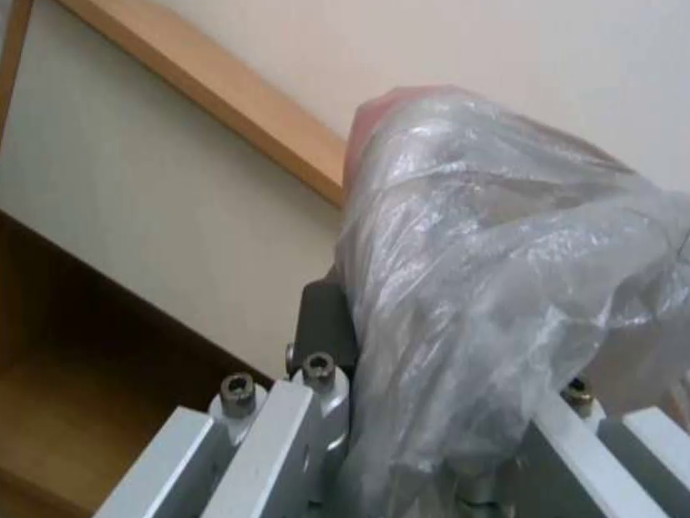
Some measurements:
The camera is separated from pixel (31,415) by 478 mm.
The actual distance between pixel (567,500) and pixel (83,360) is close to 654 mm.
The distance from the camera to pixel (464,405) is 89 mm.
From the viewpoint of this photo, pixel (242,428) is 97 mm away.
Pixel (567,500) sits 75 mm from the camera.
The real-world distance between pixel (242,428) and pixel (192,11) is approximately 651 mm.
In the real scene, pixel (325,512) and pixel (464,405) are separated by 41 mm, point to point.
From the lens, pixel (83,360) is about 575 mm away.
